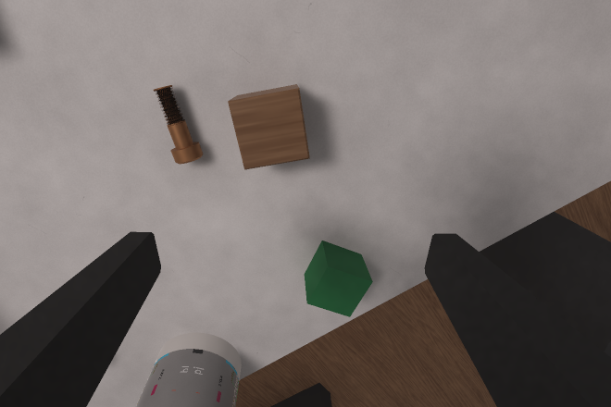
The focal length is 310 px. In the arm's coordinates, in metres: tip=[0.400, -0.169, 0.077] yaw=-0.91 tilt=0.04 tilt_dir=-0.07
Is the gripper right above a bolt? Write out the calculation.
Bolt: at (178, 129)
Where the gripper would land: (288, 157)
Offset right in the picture ≈ -0.056 m
Offset up in the picture ≈ 0.019 m
Picture right, in the arm's axes = (cos(yaw), sin(yaw)) = (cos(-0.91), sin(-0.91)) = (0.614, -0.790)
Picture up, in the arm's axes = (-sin(yaw), cos(yaw)) = (0.790, 0.614)
Move = offset right × picture right + offset up × picture up = -0.056 × (0.614, -0.790) + 0.019 × (0.790, 0.614) = (-0.019, 0.056) m
Goal = tip + move = (0.400, -0.169) + (-0.019, 0.056) = (0.381, -0.113) m
Length of the move = √((-0.019)² + 0.056²) = 0.059 m
Lined up (within 0.02 m)? 0.059 ≥ 0.02, so no
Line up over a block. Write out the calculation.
Block: at (269, 127)
Where the gripper would land: (288, 157)
Offset right in the picture ≈ -0.009 m
Offset up in the picture ≈ 0.023 m
Picture right, in the arm's axes = (cos(yaw), sin(yaw)) = (cos(-0.91), sin(-0.91)) = (0.614, -0.790)
Picture up, in the arm's axes = (-sin(yaw), cos(yaw)) = (0.790, 0.614)
Move = offset right × picture right + offset up × picture up = -0.009 × (0.614, -0.790) + 0.023 × (0.790, 0.614) = (0.013, 0.021) m
Goal = tip + move = (0.400, -0.169) + (0.013, 0.021) = (0.413, -0.148) m
Length of the move = √(0.013² + 0.021²) = 0.025 m
Already lined up (within 0.02 m)? 0.025 ≥ 0.02, so no
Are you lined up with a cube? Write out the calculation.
Cube: at (336, 279)
Where the gripper would land: (288, 157)
Offset right in the picture ≈ 0.028 m
Offset up in the picture ≈ -0.065 m
Picture right, in the arm's axes = (cos(yaw), sin(yaw)) = (cos(-0.91), sin(-0.91)) = (0.614, -0.790)
Picture up, in the arm's axes = (-sin(yaw), cos(yaw)) = (0.790, 0.614)
Move = offset right × picture right + offset up × picture up = 0.028 × (0.614, -0.790) + (-0.065) × (0.790, 0.614) = (-0.034, -0.062) m
Goal = tip + move = (0.400, -0.169) + (-0.034, -0.062) = (0.366, -0.231) m
Length of the move = √((-0.034)² + (-0.062)²) = 0.071 m
Lined up (within 0.02 m)? 0.071 ≥ 0.02, so no
